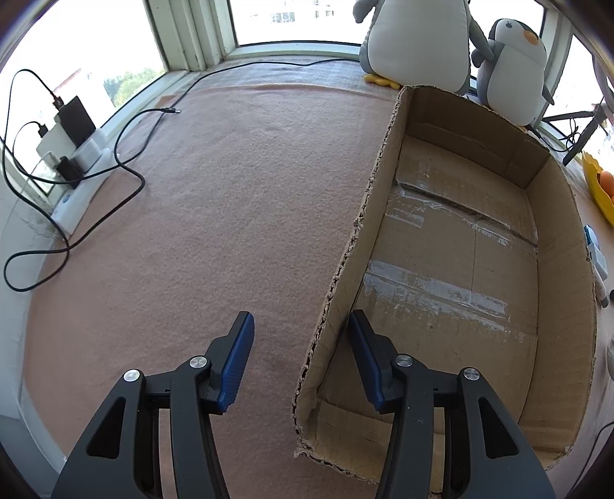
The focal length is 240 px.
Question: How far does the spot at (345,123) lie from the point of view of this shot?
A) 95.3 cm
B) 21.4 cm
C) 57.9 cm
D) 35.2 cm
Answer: B

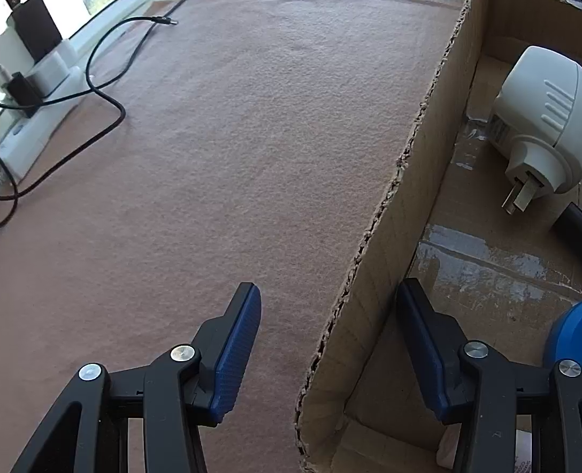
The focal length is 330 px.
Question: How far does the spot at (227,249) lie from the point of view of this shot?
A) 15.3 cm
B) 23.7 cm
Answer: A

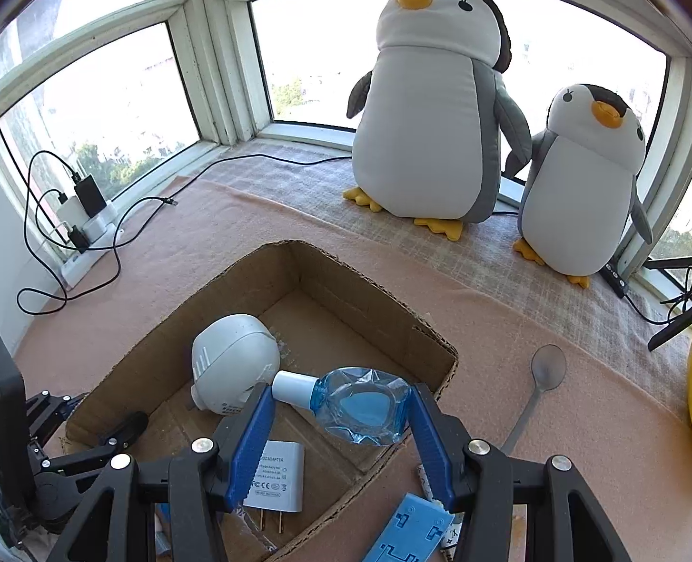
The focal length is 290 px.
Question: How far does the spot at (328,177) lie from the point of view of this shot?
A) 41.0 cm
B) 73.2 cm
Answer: A

